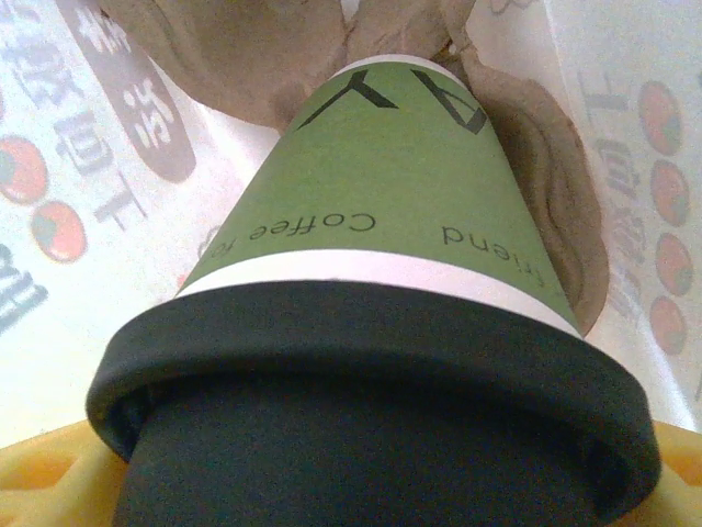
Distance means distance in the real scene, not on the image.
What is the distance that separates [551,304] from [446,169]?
0.027 meters

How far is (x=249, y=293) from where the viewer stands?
0.050m

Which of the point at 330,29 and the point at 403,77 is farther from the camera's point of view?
the point at 330,29

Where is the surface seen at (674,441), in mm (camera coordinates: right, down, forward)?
(51, 27, 67)

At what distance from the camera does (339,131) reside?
0.082 metres

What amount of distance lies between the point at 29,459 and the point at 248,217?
0.164 ft

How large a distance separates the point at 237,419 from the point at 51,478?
37 millimetres

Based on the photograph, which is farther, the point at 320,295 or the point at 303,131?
the point at 303,131

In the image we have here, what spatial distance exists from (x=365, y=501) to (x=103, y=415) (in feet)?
0.126

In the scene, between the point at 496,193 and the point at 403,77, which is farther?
the point at 403,77

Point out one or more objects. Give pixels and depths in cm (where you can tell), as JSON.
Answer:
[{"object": "brown pulp tray", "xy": [554, 188]}, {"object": "takeout coffee", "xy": [384, 220], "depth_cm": 5.9}]

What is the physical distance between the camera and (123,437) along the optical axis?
6.6cm

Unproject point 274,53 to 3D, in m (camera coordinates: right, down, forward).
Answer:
(-0.027, -0.075, 0.151)

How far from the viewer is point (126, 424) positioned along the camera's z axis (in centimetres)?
6.5

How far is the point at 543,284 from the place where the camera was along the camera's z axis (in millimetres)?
64

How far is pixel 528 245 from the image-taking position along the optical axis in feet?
0.232

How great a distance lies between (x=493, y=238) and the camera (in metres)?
0.063

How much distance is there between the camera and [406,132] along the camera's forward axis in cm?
7.9
